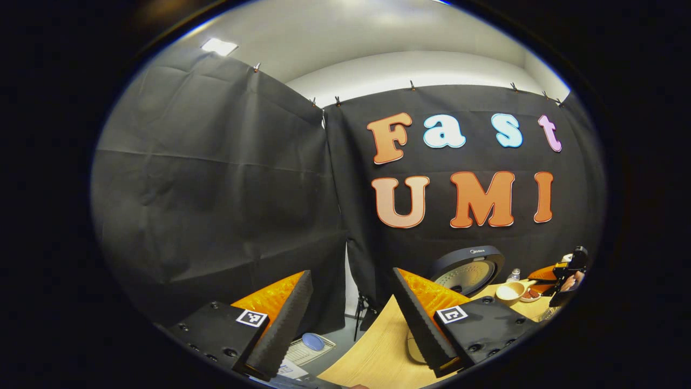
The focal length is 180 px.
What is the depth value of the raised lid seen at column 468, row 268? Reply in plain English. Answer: Depth: 33.1 cm.
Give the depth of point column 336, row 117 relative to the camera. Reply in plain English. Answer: Point column 336, row 117 sits about 119.8 cm away.
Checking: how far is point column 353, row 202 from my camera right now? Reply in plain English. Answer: It's about 116.5 cm away.
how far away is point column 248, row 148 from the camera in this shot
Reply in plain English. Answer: About 57.7 cm from the camera.
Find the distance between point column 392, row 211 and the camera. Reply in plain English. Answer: It's 101.3 cm away.
